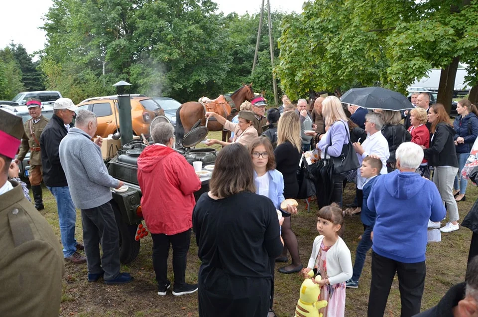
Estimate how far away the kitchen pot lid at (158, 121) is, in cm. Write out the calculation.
Edge pixels: (149, 133), (169, 120)
True size ≈ 33.6 cm
Size in the image = √((169 − 149)² + (133 − 120)²) = 24 px
Focal length ≈ 350 px
Distance = focal length × true size / size in the image = 350 × 33.6 / 24 = 490.0 cm
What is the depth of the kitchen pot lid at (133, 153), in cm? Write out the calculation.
Edge pixels: (125, 153), (143, 149)
True size ≈ 23.7 cm
Size in the image = √((143 − 125)² + (153 − 149)²) = 18 px
Distance = focal length × true size / size in the image = 350 × 23.7 / 18 = 460.8 cm
